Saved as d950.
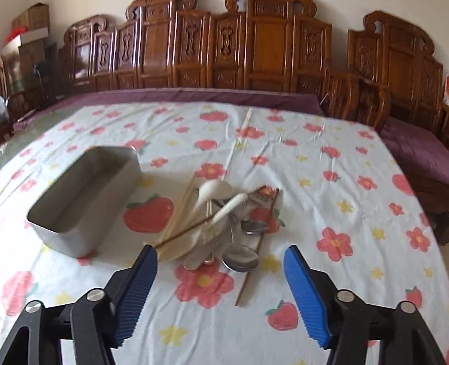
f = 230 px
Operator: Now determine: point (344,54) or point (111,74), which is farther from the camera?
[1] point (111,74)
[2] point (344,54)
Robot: [1] point (111,74)
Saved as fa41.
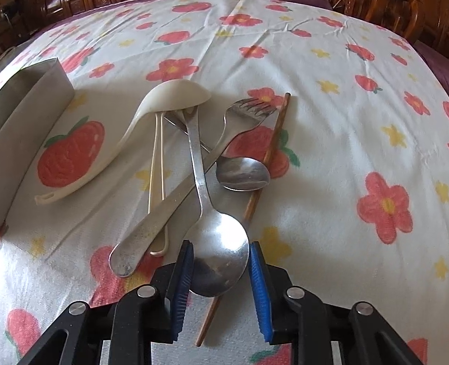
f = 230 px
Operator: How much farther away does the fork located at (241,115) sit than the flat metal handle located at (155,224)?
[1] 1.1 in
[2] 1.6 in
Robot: [1] 1.1 in
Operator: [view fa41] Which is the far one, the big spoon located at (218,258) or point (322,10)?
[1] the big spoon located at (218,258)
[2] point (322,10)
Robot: [2] point (322,10)
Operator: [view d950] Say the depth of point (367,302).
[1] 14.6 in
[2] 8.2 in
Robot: [2] 8.2 in
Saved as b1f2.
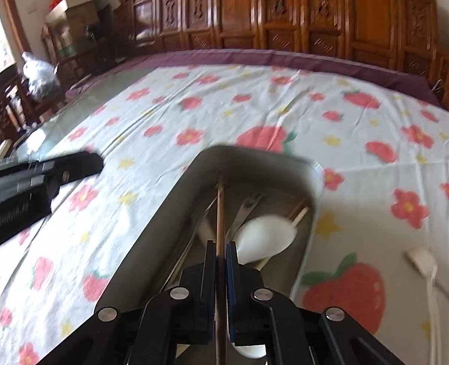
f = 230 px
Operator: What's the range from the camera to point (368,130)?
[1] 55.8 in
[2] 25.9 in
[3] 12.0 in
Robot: [3] 12.0 in
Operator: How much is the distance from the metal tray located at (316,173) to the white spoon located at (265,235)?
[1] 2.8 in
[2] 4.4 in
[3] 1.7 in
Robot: [1] 2.8 in
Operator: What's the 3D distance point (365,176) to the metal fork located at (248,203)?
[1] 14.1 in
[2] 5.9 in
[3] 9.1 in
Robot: [2] 5.9 in
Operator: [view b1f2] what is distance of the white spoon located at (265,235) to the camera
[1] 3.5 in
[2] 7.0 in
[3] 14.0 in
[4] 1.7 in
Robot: [2] 7.0 in
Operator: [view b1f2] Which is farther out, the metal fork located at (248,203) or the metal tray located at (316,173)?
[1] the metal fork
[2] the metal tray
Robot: [1] the metal fork
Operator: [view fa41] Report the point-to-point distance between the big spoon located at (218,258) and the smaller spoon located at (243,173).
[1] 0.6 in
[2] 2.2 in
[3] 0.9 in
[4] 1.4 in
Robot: [2] 2.2 in
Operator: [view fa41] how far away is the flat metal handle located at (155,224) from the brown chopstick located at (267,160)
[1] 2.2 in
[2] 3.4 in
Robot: [2] 3.4 in
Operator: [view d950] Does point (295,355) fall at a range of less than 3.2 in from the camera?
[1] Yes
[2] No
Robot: [2] No
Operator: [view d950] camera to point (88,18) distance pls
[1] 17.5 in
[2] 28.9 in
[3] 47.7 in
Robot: [3] 47.7 in
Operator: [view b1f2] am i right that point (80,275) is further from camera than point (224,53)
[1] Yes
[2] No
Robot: [2] No
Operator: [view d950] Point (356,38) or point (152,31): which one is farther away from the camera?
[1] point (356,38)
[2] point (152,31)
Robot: [2] point (152,31)
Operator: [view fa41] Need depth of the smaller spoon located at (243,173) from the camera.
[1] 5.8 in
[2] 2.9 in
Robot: [1] 5.8 in
